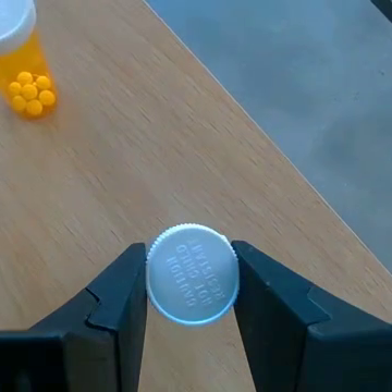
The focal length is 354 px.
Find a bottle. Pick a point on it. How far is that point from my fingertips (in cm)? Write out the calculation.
Where the fingertips would meet: pixel (190, 255), depth: about 10.9 cm
Bottle: pixel (190, 273), depth: about 9.4 cm
Forward = object depth - fingertip depth = 9.4 - 10.9 = -1.5 cm
Right of the fingertips: about -0.1 cm
Down from the fingertips: about 0.2 cm
Straight-line distance = sqrt(forward^2 + right^2 + down^2) = sqrt((-1.5)^2 + (-0.1)^2 + 0.2^2) = 1.5 cm
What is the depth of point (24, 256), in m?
0.147
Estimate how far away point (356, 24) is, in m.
1.353
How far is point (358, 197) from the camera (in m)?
1.244
